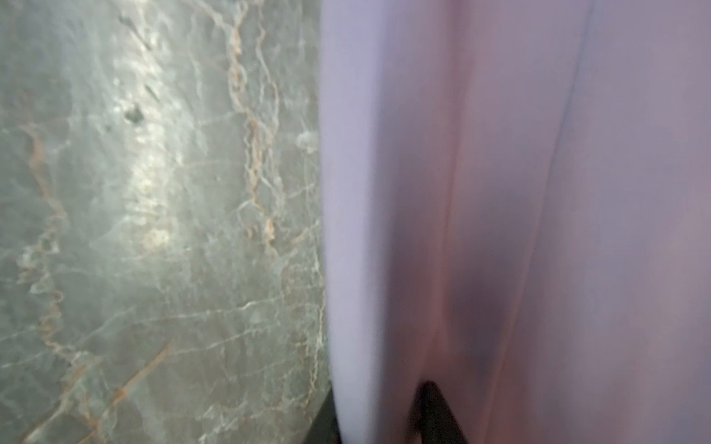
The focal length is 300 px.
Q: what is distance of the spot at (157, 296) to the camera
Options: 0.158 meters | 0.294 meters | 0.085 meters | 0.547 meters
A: 0.085 meters
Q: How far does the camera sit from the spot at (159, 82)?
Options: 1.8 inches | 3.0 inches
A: 3.0 inches
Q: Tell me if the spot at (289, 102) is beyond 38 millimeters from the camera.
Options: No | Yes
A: Yes
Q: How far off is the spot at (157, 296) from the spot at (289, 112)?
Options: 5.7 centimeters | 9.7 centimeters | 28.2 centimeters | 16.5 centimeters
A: 5.7 centimeters
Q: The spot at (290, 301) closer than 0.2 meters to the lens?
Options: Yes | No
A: Yes
